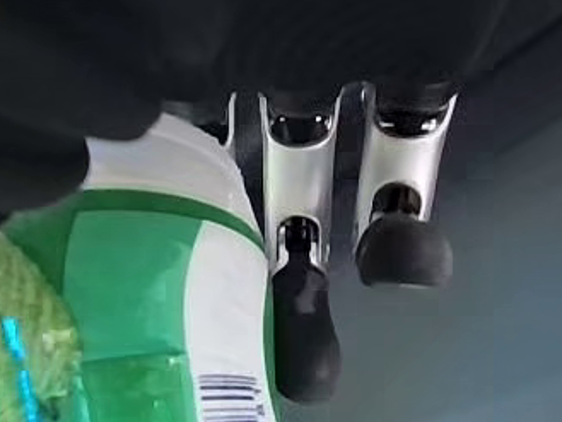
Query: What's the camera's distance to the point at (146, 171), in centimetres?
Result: 9.3 cm
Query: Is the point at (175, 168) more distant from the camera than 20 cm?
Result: no
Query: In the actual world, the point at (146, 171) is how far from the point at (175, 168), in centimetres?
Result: 0.6 cm
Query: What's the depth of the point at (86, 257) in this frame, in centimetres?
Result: 7.9 cm
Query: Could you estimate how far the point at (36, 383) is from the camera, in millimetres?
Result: 73 mm
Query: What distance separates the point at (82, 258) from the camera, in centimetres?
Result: 7.8 cm
